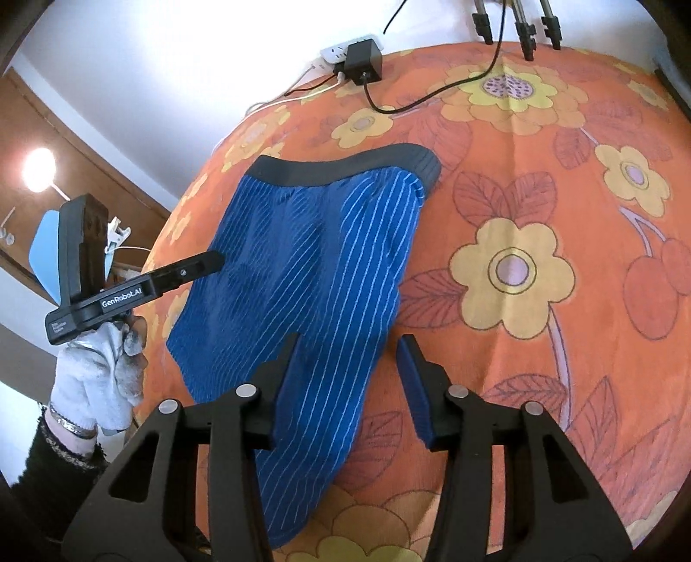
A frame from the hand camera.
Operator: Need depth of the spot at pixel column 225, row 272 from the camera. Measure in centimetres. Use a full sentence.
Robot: Along the camera's viewing axis, the spot at pixel column 225, row 272 is 20.9 centimetres out.
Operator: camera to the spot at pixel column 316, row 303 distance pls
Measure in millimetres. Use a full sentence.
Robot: The depth of the spot at pixel column 316, row 303 is 145 millimetres.
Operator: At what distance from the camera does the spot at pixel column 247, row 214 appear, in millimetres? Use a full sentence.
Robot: From the viewpoint of this photo, the spot at pixel column 247, row 214 is 224 millimetres away.
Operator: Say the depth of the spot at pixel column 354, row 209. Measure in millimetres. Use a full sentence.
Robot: The estimated depth of the spot at pixel column 354, row 209 from the camera is 139 millimetres.
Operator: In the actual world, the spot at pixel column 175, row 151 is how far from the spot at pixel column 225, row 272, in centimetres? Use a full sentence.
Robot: The spot at pixel column 175, row 151 and the spot at pixel column 225, row 272 sit about 106.4 centimetres from each other.
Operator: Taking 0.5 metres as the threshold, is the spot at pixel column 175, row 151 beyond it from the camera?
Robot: Yes.
